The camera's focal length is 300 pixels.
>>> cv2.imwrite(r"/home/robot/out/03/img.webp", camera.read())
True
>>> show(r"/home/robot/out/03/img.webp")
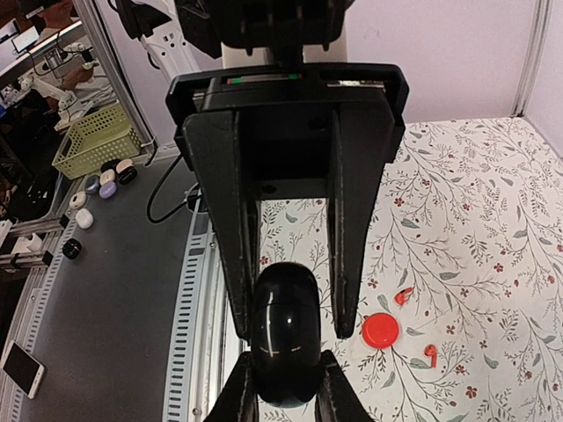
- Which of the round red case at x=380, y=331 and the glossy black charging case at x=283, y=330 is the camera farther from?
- the round red case
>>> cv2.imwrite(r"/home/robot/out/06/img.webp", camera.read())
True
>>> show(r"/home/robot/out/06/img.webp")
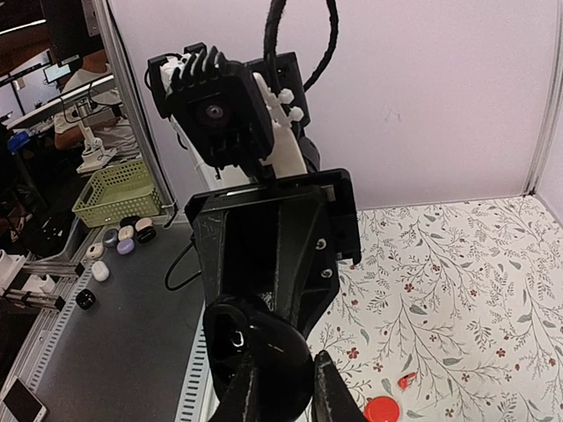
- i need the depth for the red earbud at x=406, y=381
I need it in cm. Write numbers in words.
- thirty-six centimetres
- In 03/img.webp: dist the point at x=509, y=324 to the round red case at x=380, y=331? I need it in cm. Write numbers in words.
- twenty centimetres
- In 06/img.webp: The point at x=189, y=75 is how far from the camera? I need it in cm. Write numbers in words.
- eleven centimetres
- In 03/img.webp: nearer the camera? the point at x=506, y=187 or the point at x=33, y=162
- the point at x=506, y=187
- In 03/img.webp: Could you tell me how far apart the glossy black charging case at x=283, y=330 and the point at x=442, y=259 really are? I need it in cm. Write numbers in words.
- forty-one centimetres
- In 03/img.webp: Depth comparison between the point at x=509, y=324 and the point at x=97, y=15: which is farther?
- the point at x=97, y=15
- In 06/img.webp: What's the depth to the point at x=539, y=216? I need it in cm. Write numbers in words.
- fifty-six centimetres
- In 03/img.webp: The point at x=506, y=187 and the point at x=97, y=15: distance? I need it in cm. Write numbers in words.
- ninety centimetres
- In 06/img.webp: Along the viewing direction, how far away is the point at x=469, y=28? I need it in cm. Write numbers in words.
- forty-six centimetres
